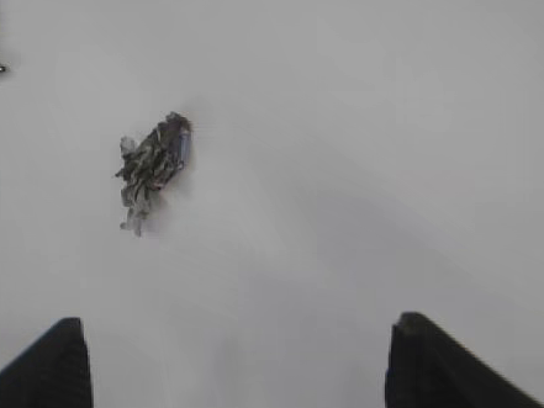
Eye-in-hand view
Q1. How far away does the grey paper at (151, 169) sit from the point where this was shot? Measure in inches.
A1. 10.3 in

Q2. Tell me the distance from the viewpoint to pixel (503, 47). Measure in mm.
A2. 263 mm

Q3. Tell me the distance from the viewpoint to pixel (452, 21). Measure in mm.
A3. 264 mm

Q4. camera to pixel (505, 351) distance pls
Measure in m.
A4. 0.263 m

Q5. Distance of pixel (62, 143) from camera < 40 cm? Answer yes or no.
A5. yes

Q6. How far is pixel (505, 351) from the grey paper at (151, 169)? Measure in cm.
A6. 17.0 cm

